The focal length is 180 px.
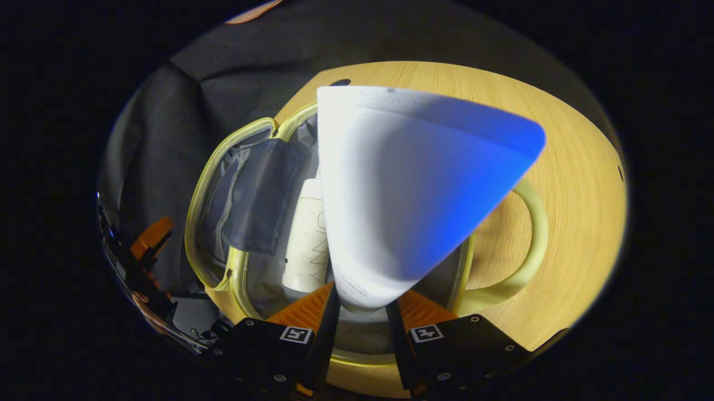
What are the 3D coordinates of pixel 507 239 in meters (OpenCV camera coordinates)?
(0.206, 0.054, 0.178)

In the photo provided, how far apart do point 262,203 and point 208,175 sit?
0.858ft

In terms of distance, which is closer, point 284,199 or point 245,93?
point 284,199

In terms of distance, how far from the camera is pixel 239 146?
34.2 centimetres

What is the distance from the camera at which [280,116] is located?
448mm

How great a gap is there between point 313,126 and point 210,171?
0.964 ft

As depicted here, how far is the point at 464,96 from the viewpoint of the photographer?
0.874ft

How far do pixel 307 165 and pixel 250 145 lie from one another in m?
0.167

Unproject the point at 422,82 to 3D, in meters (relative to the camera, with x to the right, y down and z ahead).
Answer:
(0.156, -0.336, 0.314)

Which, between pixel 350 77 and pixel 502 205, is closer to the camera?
pixel 502 205

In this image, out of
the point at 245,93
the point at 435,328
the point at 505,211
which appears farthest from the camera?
the point at 245,93

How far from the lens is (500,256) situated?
0.174 m

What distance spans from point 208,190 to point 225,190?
0.075m

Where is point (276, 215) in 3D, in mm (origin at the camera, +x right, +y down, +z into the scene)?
(-124, 18, 255)

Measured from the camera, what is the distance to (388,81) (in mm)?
349

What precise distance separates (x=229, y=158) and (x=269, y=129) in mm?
152

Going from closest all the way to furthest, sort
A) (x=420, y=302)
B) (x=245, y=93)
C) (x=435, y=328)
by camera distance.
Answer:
(x=435, y=328), (x=420, y=302), (x=245, y=93)

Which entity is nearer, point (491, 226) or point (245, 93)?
point (491, 226)

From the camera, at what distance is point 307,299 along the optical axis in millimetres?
107

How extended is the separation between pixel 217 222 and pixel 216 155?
207 millimetres

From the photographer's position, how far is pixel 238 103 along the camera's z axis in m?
0.563

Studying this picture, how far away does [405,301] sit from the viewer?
0.334 ft

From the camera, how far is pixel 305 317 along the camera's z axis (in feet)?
0.273
